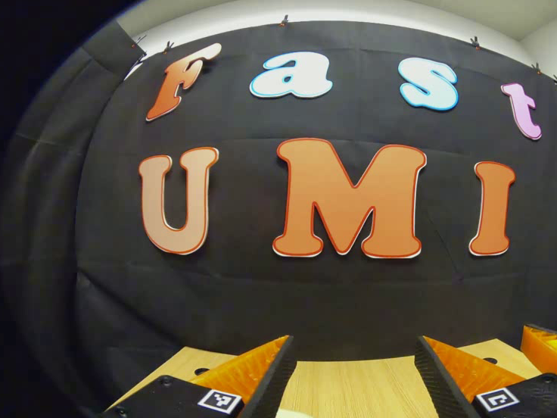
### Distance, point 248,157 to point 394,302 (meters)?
Approximately 0.582 meters.

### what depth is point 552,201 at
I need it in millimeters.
Approximately 433 millimeters.

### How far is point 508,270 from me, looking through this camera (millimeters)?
Approximately 471 millimeters.

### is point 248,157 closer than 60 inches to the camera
Yes.

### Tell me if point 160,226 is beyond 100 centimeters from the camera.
No.

